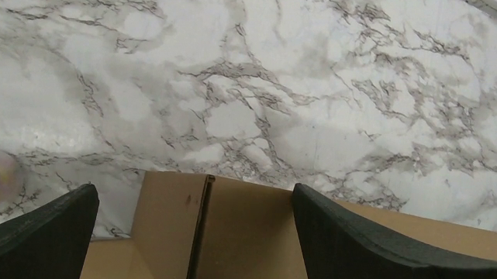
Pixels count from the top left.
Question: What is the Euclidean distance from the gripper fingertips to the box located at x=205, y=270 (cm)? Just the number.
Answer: 3.4

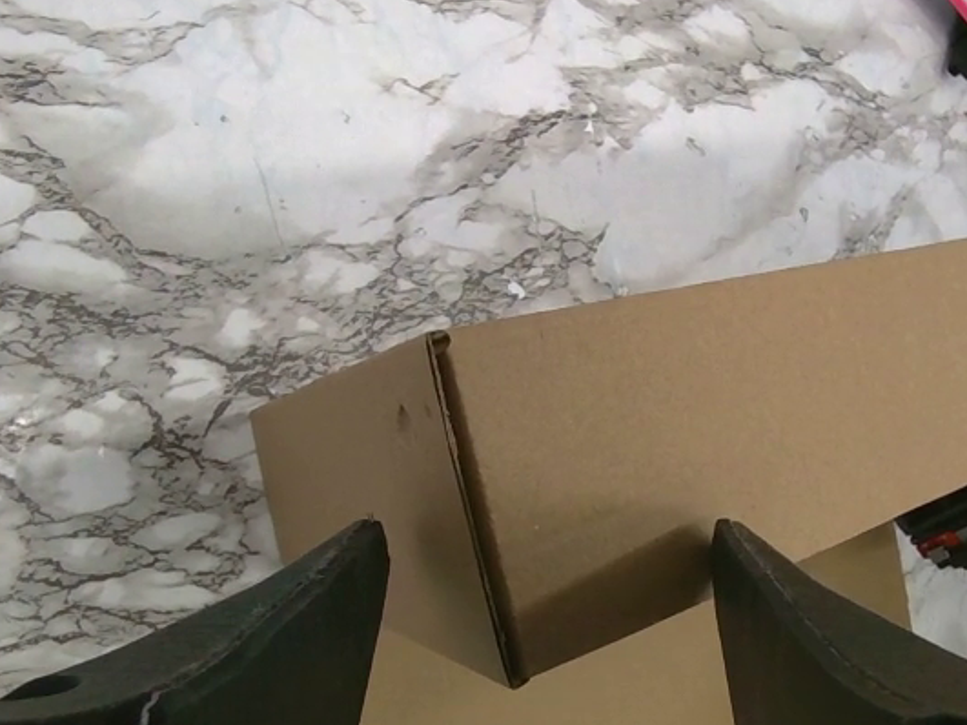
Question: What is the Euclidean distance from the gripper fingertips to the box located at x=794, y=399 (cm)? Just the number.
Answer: 5.9

